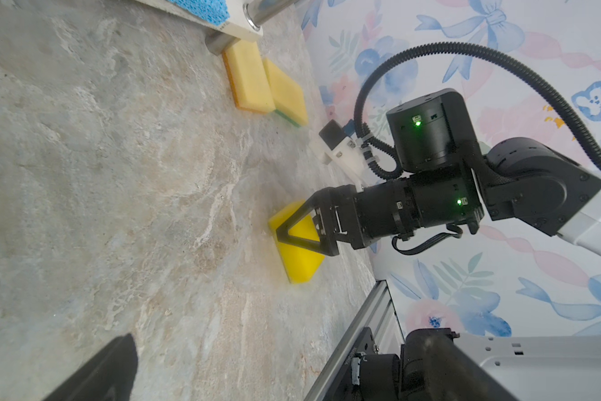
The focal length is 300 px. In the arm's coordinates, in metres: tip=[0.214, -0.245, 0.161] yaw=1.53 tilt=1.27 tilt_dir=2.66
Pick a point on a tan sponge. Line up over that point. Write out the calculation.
Tan sponge: pixel (249, 82)
Where the gripper would land: (52, 373)
Offset right in the picture ≈ 0.113 m
Offset up in the picture ≈ 0.313 m
Picture right, in the arm's axes = (cos(yaw), sin(yaw)) = (cos(1.53), sin(1.53)) = (0.041, 0.999)
Picture up, in the arm's axes = (-sin(yaw), cos(yaw)) = (-0.999, 0.041)
Move = offset right * picture right + offset up * picture up = 0.113 * (0.041, 0.999) + 0.313 * (-0.999, 0.041) = (-0.308, 0.126) m
New position = tip + move = (0.214, -0.245) + (-0.308, 0.126) = (-0.094, -0.119) m
Length of the move = sqrt((-0.308)^2 + 0.126^2) = 0.333 m
Lined up before moving (within 0.02 m)? 0.333 >= 0.02, so no
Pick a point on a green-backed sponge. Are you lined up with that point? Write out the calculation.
Green-backed sponge: pixel (287, 90)
Where the gripper would land: (52, 373)
Offset right in the picture ≈ 0.203 m
Offset up in the picture ≈ 0.380 m
Picture right, in the arm's axes = (cos(yaw), sin(yaw)) = (cos(1.53), sin(1.53)) = (0.041, 0.999)
Picture up, in the arm's axes = (-sin(yaw), cos(yaw)) = (-0.999, 0.041)
Move = offset right * picture right + offset up * picture up = 0.203 * (0.041, 0.999) + 0.380 * (-0.999, 0.041) = (-0.371, 0.218) m
New position = tip + move = (0.214, -0.245) + (-0.371, 0.218) = (-0.157, -0.027) m
Length of the move = sqrt((-0.371)^2 + 0.218^2) = 0.430 m
Lined up (within 0.02 m)? 0.430 >= 0.02, so no
